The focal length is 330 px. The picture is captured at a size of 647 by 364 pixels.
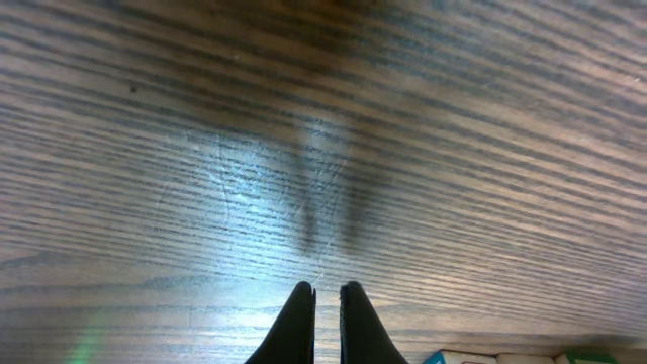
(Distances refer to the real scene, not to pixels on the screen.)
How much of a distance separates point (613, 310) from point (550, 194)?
3.36 inches

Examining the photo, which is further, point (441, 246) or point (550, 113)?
point (441, 246)

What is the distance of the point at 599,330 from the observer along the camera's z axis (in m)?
0.14

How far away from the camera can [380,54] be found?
63mm

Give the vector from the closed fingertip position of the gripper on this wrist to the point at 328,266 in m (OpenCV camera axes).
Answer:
(0.002, -0.006, 0.012)

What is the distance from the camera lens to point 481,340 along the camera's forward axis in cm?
14.7

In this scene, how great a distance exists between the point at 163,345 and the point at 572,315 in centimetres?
17.4

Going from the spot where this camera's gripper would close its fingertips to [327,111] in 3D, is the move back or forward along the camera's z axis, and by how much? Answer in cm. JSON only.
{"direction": "back", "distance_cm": 2.4}

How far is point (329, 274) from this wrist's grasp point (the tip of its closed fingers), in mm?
16

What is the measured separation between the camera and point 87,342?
139 mm

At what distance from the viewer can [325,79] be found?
0.07 m

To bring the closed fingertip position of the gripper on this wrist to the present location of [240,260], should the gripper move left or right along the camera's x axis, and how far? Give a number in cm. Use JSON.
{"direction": "left", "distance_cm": 2.6}

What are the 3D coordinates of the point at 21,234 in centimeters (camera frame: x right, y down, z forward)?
(-8.7, 1.5, 9.4)

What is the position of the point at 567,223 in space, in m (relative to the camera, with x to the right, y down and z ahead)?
(0.072, 0.012, 0.097)

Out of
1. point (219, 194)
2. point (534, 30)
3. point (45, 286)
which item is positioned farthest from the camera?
point (45, 286)

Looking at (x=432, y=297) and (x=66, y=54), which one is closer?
(x=66, y=54)

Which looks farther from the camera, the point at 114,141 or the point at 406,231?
the point at 406,231

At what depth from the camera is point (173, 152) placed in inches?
3.02

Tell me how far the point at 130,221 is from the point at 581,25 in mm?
114

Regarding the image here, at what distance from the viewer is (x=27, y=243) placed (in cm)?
9.6

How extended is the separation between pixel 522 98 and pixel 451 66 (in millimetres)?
19

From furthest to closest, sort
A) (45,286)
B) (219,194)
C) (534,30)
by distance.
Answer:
(45,286) → (219,194) → (534,30)

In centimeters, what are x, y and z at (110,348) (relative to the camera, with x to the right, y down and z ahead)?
(-9.4, 7.3, 14.3)

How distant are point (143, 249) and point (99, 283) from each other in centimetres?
2.8

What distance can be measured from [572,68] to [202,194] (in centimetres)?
8.8

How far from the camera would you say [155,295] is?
0.12m

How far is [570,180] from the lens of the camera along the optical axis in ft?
0.28
